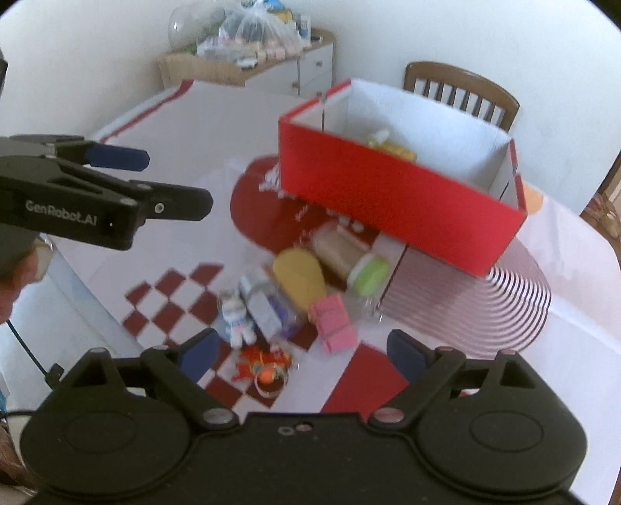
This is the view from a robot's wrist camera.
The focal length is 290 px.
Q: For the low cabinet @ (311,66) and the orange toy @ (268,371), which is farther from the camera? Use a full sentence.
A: Between the low cabinet @ (311,66) and the orange toy @ (268,371), the greater distance from the camera belongs to the low cabinet.
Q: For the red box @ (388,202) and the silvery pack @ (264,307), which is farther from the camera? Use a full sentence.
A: Between the red box @ (388,202) and the silvery pack @ (264,307), the greater distance from the camera belongs to the red box.
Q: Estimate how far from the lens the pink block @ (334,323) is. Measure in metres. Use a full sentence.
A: Looking through the camera, the pink block @ (334,323) is about 0.254 m away.
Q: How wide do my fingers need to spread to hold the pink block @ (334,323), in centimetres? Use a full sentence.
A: The width of the pink block @ (334,323) is 3.2 cm.
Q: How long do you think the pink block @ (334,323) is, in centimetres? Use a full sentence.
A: The real-world length of the pink block @ (334,323) comes to approximately 5.2 cm.
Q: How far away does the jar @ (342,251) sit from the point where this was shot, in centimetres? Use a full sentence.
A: The jar @ (342,251) lies at roughly 28.4 cm from the camera.
